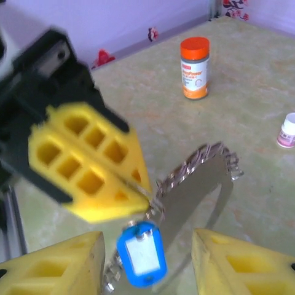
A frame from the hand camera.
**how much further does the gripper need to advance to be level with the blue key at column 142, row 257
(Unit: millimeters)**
approx. 17 mm

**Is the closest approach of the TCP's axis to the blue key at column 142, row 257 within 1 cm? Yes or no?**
no

